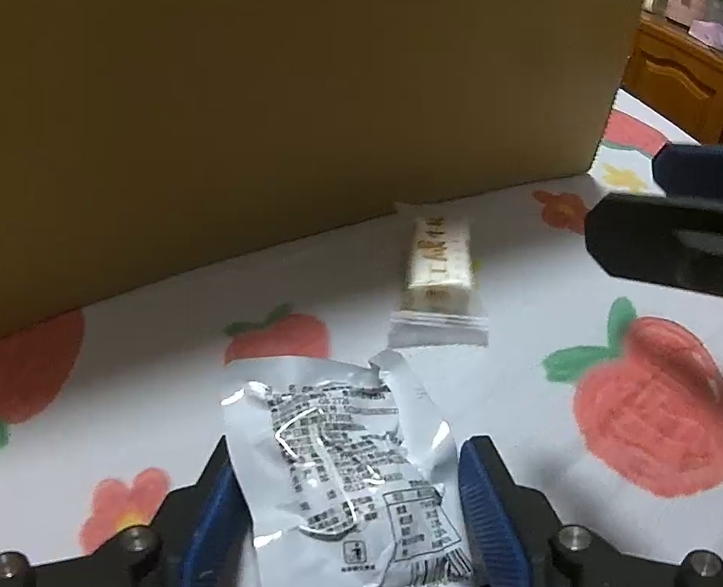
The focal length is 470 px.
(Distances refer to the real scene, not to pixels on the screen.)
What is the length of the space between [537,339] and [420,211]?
0.07 metres

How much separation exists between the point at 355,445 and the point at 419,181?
118mm

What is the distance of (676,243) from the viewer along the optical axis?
0.253 feet

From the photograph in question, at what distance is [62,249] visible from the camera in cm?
13.7

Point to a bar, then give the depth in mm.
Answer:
(439,267), 156 mm

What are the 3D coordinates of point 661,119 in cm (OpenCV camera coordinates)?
(24.6, -14.8, 30.9)

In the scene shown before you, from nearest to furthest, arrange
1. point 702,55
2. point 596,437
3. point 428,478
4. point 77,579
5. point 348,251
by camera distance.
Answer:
1. point 77,579
2. point 428,478
3. point 596,437
4. point 348,251
5. point 702,55

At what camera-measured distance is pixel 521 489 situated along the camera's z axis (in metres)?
0.09

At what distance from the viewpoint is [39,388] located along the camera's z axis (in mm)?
134

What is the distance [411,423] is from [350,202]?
0.10 metres

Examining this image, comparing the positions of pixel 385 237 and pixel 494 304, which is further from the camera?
pixel 385 237

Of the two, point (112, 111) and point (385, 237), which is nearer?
point (112, 111)

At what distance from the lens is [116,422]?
0.13 metres

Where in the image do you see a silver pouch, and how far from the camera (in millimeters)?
(362,507), 94 millimeters

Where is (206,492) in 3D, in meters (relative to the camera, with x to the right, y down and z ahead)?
(-0.033, 0.042, 0.090)

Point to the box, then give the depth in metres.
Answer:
(240, 111), 0.133 metres

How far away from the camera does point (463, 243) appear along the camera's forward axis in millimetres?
166

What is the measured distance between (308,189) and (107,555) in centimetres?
13.5

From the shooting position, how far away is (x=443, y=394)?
139 mm

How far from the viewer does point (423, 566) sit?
8.9cm
